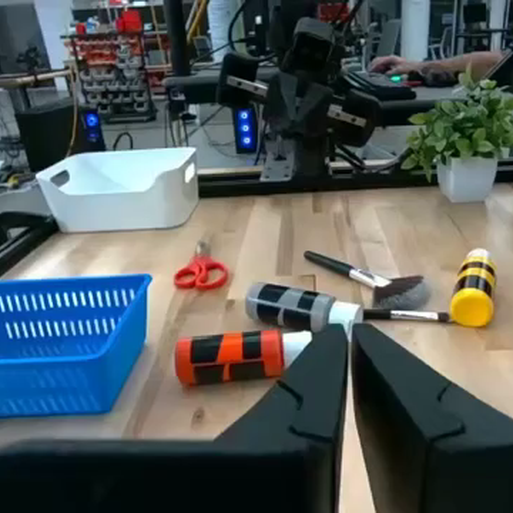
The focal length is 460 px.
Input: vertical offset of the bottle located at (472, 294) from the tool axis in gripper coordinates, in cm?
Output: 10 down
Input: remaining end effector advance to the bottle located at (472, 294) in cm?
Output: 25
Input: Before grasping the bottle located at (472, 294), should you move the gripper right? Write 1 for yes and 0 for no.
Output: 1
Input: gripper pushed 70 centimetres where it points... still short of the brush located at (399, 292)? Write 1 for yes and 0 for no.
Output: 0
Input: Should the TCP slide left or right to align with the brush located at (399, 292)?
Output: right
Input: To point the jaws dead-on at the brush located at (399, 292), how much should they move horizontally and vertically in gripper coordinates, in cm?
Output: 7 right, 11 down
